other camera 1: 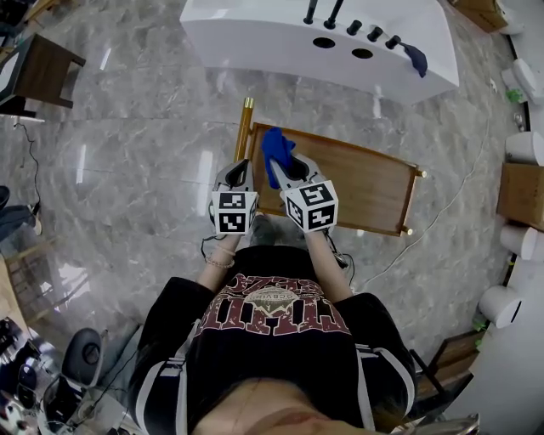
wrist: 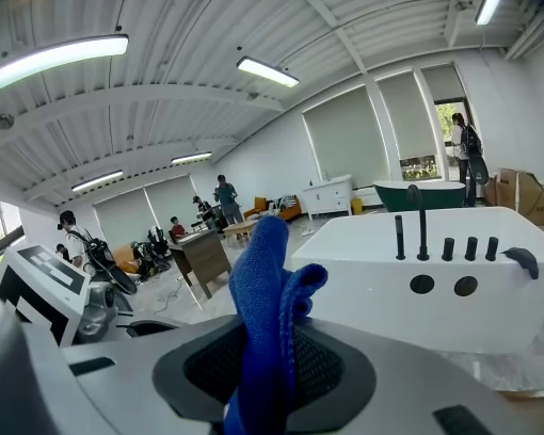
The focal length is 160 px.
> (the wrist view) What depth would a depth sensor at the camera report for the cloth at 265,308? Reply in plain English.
The z-distance from the camera to the cloth at 265,308 is 0.08 m.
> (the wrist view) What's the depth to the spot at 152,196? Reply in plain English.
The camera sees the spot at 152,196 at a depth of 4.11 m.
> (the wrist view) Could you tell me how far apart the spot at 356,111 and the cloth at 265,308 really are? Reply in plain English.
Straight-line distance, the spot at 356,111 to the cloth at 265,308: 3.86 m.
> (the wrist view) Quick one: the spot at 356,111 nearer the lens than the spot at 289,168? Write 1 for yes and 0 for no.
1
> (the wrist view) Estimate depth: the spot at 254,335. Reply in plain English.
Along the camera's viewing axis, the spot at 254,335 is 0.08 m out.
